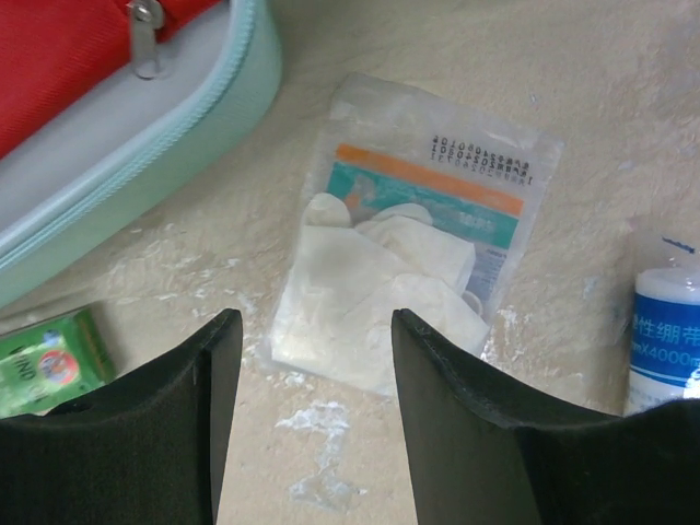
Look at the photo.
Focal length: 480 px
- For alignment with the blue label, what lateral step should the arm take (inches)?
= 5.4 right
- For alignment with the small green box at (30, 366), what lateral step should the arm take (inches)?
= 4.5 left
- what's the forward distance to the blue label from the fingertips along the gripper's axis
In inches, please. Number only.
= 0.5
